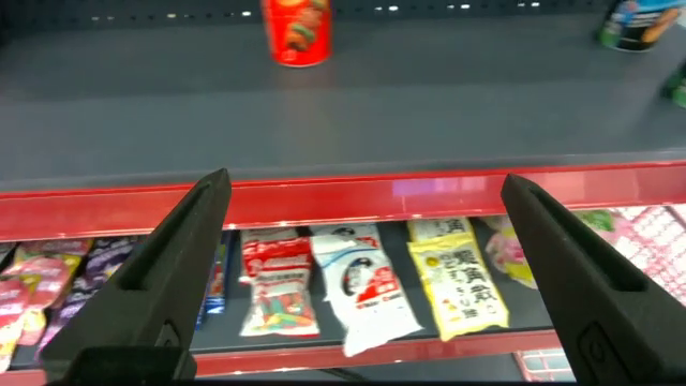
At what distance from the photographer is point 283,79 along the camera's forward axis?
363mm

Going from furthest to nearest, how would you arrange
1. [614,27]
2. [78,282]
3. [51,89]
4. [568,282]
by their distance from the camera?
[78,282]
[614,27]
[51,89]
[568,282]

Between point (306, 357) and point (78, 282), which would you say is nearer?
point (306, 357)

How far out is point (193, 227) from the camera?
0.097m

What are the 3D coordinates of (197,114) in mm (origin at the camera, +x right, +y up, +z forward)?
(-133, 76, 322)

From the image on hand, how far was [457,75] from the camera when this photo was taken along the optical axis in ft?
1.219

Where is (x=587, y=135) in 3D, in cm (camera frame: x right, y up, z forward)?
(20.9, 5.3, 30.1)

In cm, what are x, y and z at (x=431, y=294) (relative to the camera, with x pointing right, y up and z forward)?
(15.0, -16.6, 60.0)

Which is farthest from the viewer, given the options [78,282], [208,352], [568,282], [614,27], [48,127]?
[78,282]

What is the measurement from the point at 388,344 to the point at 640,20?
524 millimetres

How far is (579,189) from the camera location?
288 mm

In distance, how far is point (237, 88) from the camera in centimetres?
35.2

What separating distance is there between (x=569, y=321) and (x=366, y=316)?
488mm

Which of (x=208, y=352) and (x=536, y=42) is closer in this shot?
(x=536, y=42)

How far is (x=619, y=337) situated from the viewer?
7.1 centimetres

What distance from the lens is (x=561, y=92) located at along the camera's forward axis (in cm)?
35.1

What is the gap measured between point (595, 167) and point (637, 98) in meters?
0.128

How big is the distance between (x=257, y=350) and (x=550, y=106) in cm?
50.5

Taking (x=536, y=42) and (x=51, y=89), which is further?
(x=536, y=42)

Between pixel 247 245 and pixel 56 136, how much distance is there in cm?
37.0

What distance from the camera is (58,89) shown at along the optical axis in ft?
1.165

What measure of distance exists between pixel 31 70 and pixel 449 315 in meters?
0.639

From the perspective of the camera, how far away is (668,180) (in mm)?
293
